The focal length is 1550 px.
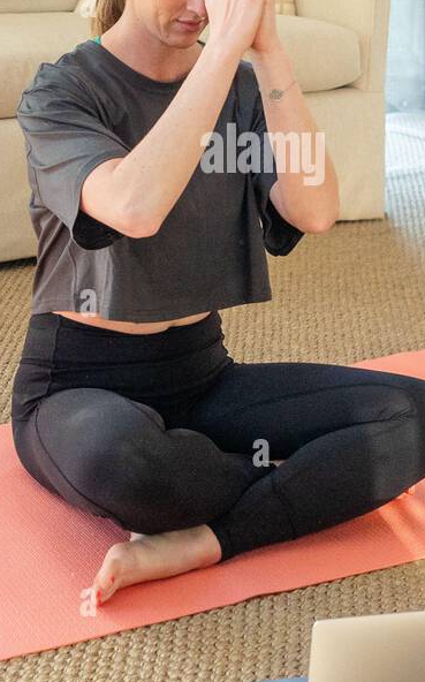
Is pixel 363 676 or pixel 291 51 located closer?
pixel 363 676

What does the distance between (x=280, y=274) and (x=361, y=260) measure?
0.19 metres

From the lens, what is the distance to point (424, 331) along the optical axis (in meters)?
2.69

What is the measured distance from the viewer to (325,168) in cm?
185

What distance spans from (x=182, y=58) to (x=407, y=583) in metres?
0.68

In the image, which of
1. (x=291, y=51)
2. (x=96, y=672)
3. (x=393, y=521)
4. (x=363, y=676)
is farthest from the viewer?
(x=291, y=51)

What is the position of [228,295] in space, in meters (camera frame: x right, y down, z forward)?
(0.02, -0.06, 1.88)

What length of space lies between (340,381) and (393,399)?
9 cm

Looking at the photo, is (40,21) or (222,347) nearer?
(222,347)

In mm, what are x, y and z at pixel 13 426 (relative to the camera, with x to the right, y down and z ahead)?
(-253, 108, 1998)

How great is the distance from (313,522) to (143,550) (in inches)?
8.9

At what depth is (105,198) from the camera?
165cm

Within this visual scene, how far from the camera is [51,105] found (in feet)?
5.78

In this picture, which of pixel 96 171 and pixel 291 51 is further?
pixel 291 51

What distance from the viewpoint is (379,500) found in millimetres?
1900

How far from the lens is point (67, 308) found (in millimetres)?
1849

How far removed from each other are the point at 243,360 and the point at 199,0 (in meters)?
0.87

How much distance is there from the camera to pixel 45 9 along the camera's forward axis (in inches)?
131

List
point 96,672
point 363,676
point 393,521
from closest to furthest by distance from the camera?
point 363,676
point 96,672
point 393,521

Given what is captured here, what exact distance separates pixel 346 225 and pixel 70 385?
5.11 feet

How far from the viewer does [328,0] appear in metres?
3.32

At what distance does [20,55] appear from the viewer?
2.85 meters

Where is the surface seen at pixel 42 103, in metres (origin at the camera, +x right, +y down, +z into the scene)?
(-0.20, -0.27, 1.77)
